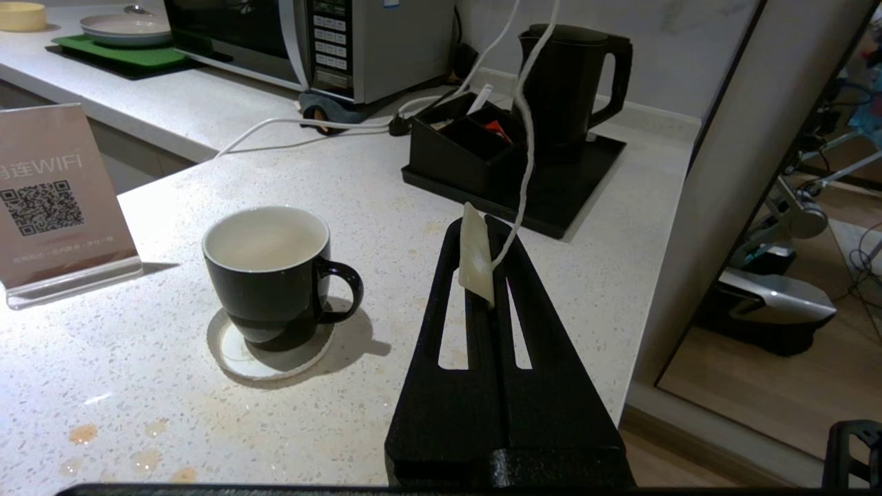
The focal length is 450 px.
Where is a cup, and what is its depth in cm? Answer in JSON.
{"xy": [268, 275], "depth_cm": 31.4}
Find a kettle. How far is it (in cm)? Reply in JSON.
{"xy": [568, 89], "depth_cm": 66.6}
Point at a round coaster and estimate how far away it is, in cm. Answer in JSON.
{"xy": [237, 351], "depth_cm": 37.4}
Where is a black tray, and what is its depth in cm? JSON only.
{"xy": [585, 164], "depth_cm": 70.8}
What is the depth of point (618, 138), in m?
0.838
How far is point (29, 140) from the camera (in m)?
0.352
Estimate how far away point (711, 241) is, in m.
0.918
